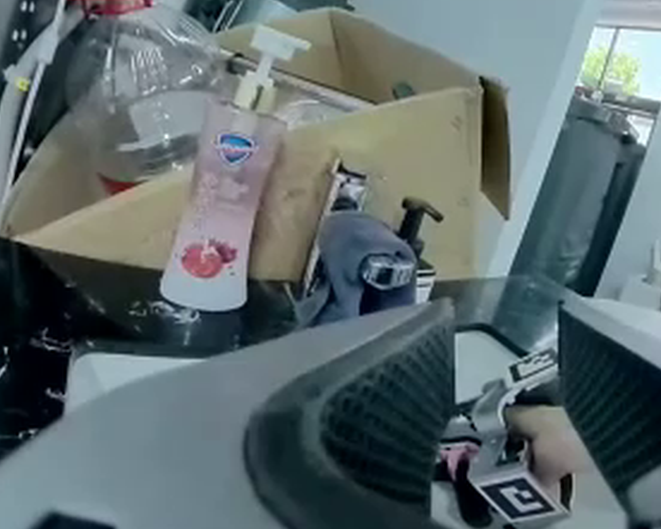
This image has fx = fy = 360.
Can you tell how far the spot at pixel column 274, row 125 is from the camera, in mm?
318mm.
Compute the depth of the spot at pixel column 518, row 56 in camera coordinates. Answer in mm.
809mm.
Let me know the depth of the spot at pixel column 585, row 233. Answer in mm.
1160mm.
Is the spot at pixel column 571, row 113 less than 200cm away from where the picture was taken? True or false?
True.
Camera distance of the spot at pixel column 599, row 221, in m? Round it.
1.23m.
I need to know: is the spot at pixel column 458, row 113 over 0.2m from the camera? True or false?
True.
